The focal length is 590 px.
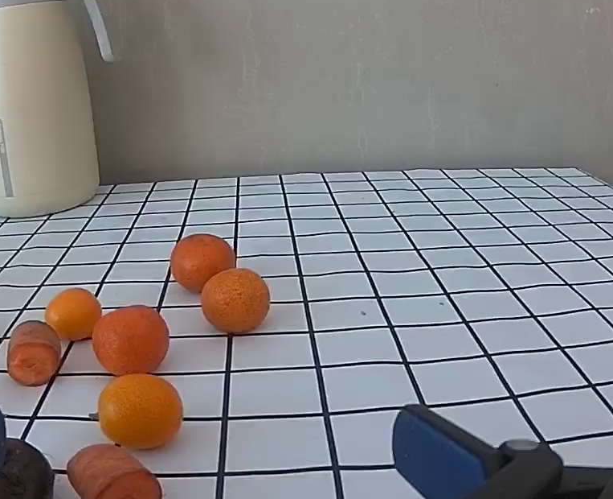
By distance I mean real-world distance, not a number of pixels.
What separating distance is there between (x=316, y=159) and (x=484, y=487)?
63.8 centimetres

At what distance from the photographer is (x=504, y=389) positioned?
285 mm

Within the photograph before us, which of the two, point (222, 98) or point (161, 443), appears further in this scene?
point (222, 98)

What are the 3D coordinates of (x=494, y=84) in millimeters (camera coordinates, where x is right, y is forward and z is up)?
(234, 689, 198)

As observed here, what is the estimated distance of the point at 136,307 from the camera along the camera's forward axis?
29.7 centimetres

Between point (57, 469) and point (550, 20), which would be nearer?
point (57, 469)

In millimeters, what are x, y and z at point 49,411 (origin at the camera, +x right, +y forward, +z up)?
(-123, 265, -79)

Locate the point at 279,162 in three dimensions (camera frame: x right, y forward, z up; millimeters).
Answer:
(-30, 699, 101)

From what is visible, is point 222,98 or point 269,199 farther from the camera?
point 222,98

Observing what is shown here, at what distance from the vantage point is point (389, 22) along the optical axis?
2.151 feet

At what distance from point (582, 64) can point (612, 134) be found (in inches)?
4.06

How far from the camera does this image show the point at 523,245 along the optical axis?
0.470m

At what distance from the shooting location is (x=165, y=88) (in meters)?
0.660

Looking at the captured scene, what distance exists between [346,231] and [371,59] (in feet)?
0.863

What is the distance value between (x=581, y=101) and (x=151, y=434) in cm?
68.3

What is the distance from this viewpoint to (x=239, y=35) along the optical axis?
0.647 m

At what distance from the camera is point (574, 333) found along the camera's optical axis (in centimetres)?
33.3

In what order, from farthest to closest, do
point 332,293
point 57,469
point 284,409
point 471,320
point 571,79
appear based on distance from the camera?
point 571,79 > point 332,293 > point 471,320 > point 284,409 > point 57,469

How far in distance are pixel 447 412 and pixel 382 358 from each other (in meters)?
0.056

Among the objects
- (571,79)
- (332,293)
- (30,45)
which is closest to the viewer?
(332,293)

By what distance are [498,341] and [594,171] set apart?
51.5cm

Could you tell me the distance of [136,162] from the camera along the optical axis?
68.4cm

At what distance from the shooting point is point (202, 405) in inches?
10.94
